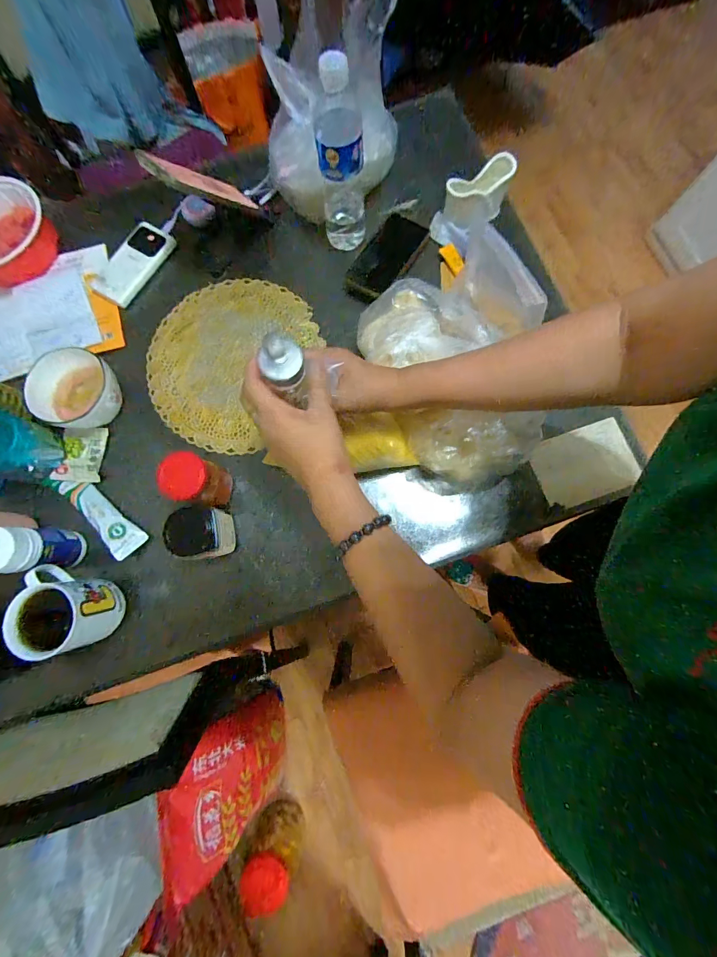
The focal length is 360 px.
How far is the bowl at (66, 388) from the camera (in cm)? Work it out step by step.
Endpoints: (23, 390), (121, 391)
Actual size ≈ 14.4 cm
Apparent size = √((121 − 23)² + (391 − 390)²) = 98 px
Distance = focal length × actual size ÷ apparent size = 360 × 14.4 ÷ 98 = 52.9 cm
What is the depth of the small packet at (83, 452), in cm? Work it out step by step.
Endpoints: (49, 476), (100, 475)
Actual size ≈ 7.5 cm
Apparent size = √((100 − 49)² + (476 − 475)²) = 51 px
Distance = focal length × actual size ÷ apparent size = 360 × 7.5 ÷ 51 = 52.9 cm
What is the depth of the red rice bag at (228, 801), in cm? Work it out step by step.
Endpoints: (280, 694), (161, 873)
Actual size ≈ 52.9 cm
Apparent size = √((280 − 161)² + (873 − 694)²) = 215 px
Distance = focal length × actual size ÷ apparent size = 360 × 52.9 ÷ 215 = 88.6 cm
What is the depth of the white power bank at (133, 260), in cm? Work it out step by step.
Endpoints: (162, 230), (106, 298)
Actual size ≈ 14.6 cm
Apparent size = √((162 − 106)² + (298 − 230)²) = 88 px
Distance = focal length × actual size ÷ apparent size = 360 × 14.6 ÷ 88 = 59.7 cm
